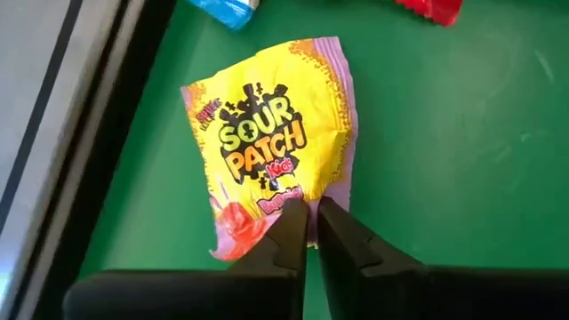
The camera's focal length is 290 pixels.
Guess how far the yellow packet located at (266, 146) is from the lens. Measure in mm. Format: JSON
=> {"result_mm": 110}
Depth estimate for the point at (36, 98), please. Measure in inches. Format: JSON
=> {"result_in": 6.1}
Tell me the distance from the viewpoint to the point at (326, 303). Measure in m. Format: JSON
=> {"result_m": 0.115}
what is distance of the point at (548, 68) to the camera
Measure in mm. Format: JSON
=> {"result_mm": 101}
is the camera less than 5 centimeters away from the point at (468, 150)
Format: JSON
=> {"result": false}
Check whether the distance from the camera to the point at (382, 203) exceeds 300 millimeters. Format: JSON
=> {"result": false}
